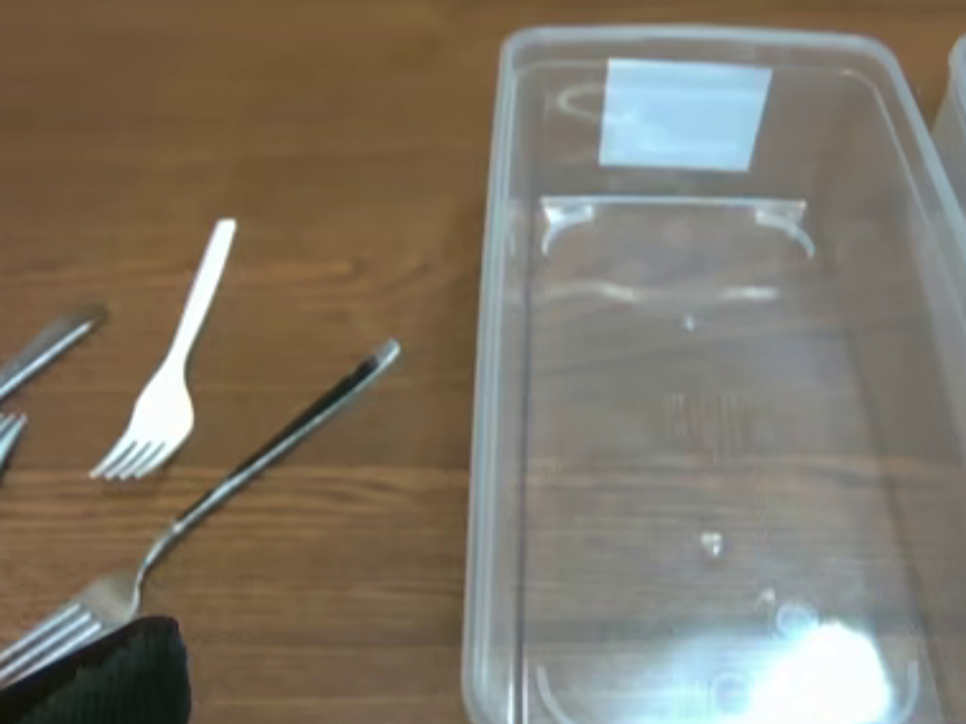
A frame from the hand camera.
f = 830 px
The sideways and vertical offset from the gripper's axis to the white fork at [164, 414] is 19.0 cm left and 10.8 cm down.
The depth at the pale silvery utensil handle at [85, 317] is 39.5 cm.
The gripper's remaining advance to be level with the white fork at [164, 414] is 24.7 cm.
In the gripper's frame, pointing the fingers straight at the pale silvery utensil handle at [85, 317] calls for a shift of 24.4 cm left and 8.0 cm down.
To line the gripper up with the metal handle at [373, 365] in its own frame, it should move 10.3 cm left and 9.8 cm down.
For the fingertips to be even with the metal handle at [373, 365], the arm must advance 27.7 cm.
